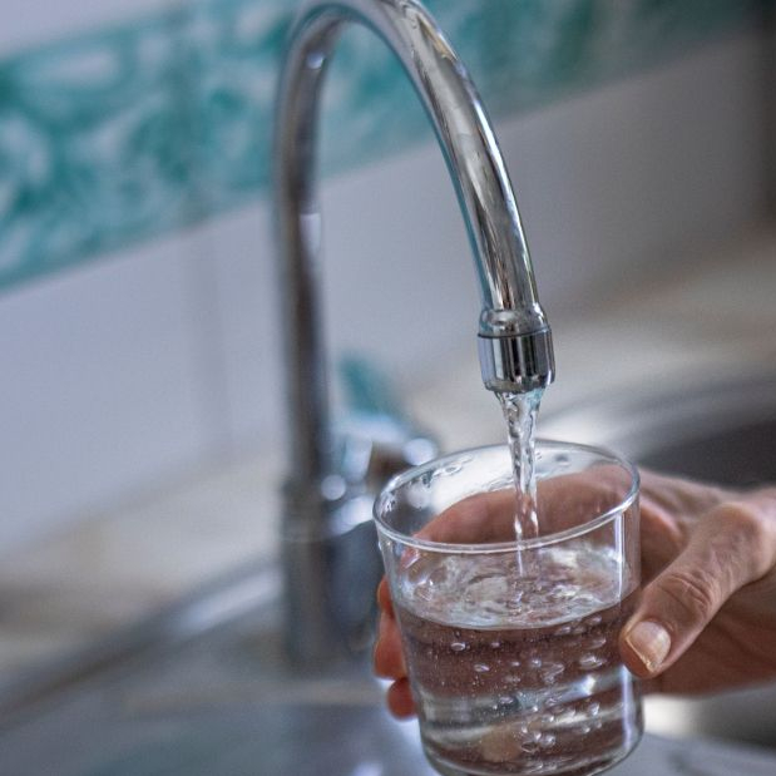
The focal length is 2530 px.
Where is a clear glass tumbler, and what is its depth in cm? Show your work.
Pixel: (517, 609)
Opposite edges: (499, 446), (534, 775)
Span in pixels = √((534 − 499)² + (775 − 446)²) = 331 px
True span ≈ 9.8 cm
Depth = focal length × true span ÷ span in pixels = 2530 × 9.8 ÷ 331 = 74.9 cm
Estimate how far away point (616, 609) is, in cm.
75.3
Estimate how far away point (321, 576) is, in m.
1.014
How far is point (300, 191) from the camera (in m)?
0.959
